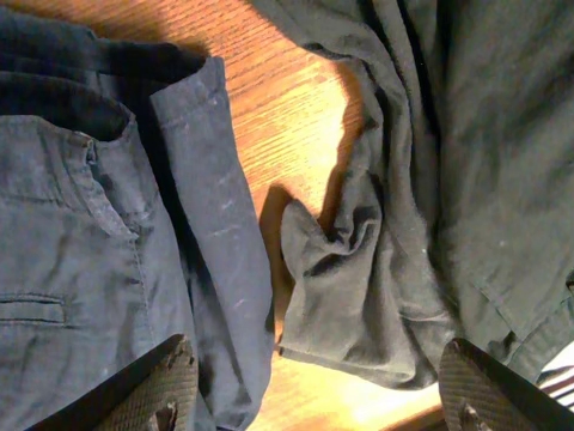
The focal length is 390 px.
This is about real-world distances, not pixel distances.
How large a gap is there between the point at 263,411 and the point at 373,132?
23.7 centimetres

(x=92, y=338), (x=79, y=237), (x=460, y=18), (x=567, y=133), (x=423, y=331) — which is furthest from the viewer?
(x=423, y=331)

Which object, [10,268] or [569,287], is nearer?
[10,268]

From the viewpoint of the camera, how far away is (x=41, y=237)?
0.227m

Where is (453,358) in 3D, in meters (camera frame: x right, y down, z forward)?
(0.038, 0.033, 0.086)

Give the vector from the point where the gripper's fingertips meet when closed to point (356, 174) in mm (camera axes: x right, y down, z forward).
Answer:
(34, -59, 133)

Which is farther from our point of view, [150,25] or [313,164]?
[313,164]

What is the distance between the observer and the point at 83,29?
7.45 inches

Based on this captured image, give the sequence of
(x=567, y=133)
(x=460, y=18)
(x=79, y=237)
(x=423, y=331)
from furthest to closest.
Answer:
1. (x=423, y=331)
2. (x=79, y=237)
3. (x=567, y=133)
4. (x=460, y=18)

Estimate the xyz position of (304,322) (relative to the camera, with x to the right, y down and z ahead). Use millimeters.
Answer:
(12, 72, 260)

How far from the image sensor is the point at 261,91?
21.0 cm

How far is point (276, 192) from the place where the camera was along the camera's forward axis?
235 millimetres

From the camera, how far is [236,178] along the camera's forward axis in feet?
0.672

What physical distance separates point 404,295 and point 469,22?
166 mm

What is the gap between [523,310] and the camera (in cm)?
25.4

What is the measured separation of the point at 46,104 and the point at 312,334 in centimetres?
20.4

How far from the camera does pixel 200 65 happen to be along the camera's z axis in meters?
0.201

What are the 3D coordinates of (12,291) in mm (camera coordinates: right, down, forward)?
(-161, 45, 240)

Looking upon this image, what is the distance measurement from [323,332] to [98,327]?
0.467 feet

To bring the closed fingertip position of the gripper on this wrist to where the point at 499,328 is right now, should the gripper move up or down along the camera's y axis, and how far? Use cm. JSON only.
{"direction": "down", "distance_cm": 4.4}

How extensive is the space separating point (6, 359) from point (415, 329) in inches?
10.59

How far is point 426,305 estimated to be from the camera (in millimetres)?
254

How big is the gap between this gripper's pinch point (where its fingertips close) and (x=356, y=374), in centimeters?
23.2

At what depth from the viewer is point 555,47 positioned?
0.186 metres

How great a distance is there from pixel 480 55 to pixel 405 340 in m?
0.201

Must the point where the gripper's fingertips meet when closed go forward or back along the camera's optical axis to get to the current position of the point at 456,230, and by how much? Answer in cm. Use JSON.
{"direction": "forward", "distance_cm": 11.3}
